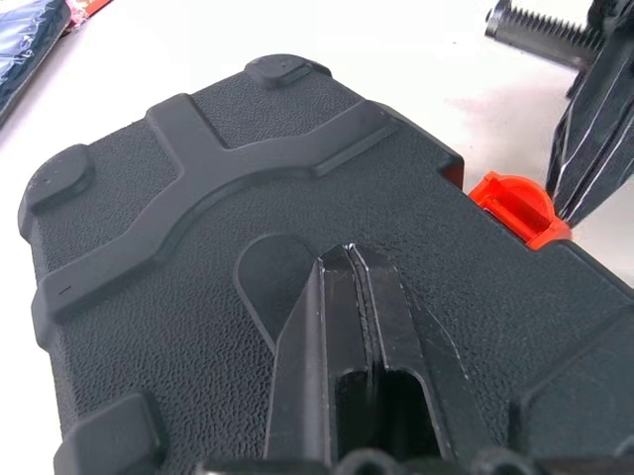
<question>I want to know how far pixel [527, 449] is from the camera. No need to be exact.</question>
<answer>The camera is separated from pixel [527, 449] by 8 centimeters.</answer>
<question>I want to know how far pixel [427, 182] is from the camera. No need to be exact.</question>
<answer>The camera is separated from pixel [427, 182] by 13 centimeters.</answer>
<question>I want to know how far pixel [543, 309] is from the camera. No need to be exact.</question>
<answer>The camera is separated from pixel [543, 309] by 10 centimeters.</answer>
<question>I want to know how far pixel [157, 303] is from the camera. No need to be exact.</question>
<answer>The camera is separated from pixel [157, 303] by 12 centimeters.</answer>
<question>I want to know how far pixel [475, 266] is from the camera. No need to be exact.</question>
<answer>The camera is separated from pixel [475, 266] by 10 centimeters.</answer>
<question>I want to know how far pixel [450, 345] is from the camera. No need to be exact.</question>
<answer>The camera is separated from pixel [450, 345] by 6 centimeters.</answer>
